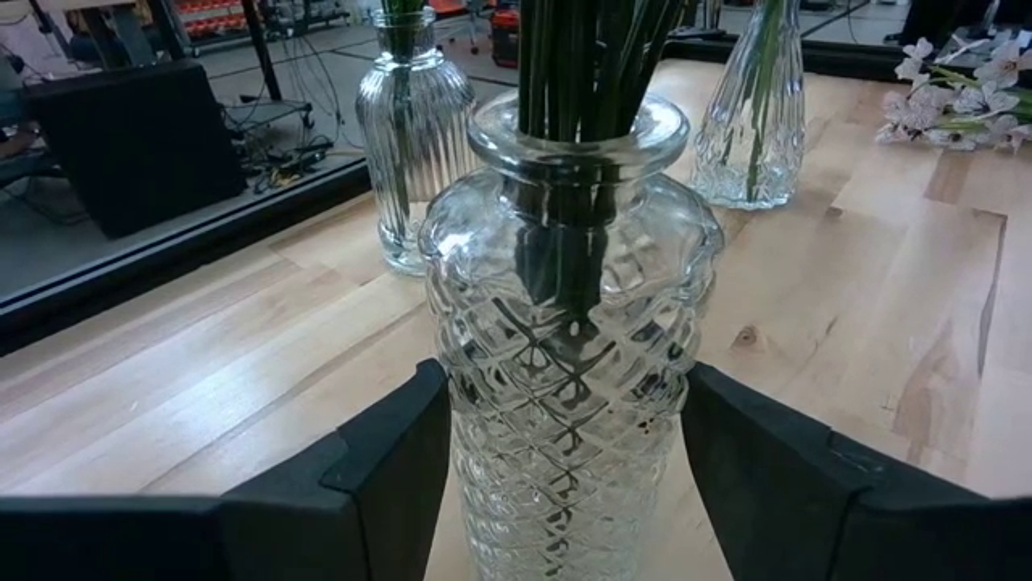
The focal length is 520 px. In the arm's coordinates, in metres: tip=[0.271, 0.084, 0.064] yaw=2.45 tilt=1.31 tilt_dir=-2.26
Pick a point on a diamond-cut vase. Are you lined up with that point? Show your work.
Diamond-cut vase: pixel (563, 355)
Going straight down, the gripper lands at: (568, 386)
Offset right in the image: about -0.002 m
Offset up in the image: about -0.013 m (as if seen from straight overhead; perspective puts the point's pixel above the landing spot)
Image right, in the arm's axes = (cos(yaw), sin(yaw)) = (cos(2.45), sin(2.45)) = (-0.770, 0.638)
Image up, in the arm's axes = (-sin(yaw), cos(yaw)) = (-0.638, -0.770)
Move = offset right * image right + offset up * image up = -0.002 * (-0.770, 0.638) + (-0.013) * (-0.638, -0.770) = (0.010, 0.009) m
New position = tip + move = (0.271, 0.084) + (0.010, 0.009) = (0.281, 0.093) m
Distance to move = sqrt(0.010^2 + 0.009^2) = 0.013 m
Lined up (within 0.02 m)? 0.013 < 0.02, so yes
